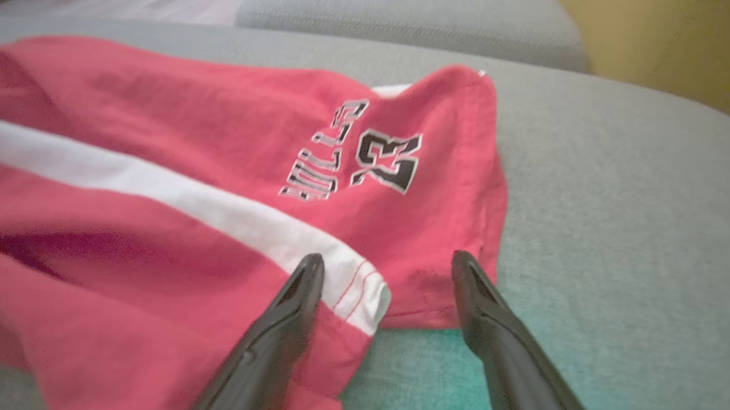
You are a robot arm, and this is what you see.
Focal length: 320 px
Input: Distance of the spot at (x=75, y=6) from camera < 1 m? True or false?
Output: False
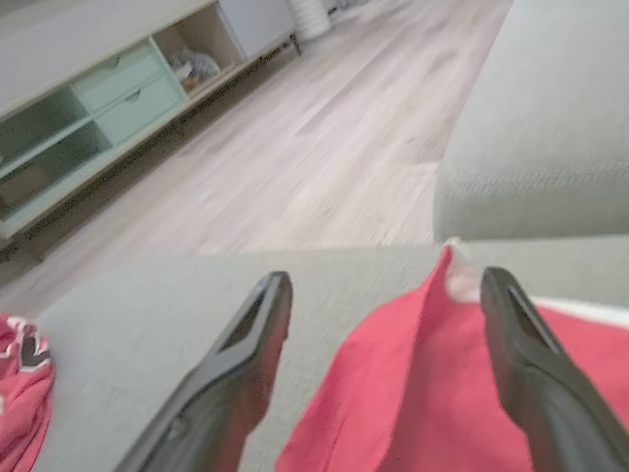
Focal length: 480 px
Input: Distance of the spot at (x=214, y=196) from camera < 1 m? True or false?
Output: False
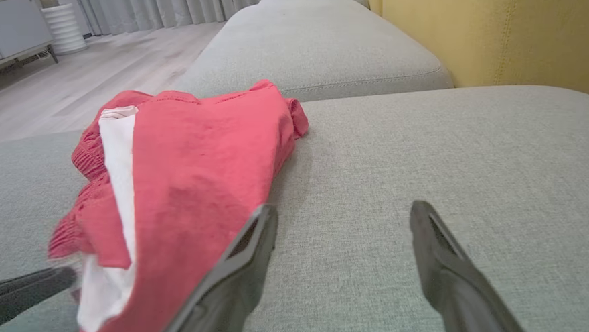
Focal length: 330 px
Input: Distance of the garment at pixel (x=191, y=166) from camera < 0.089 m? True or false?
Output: False
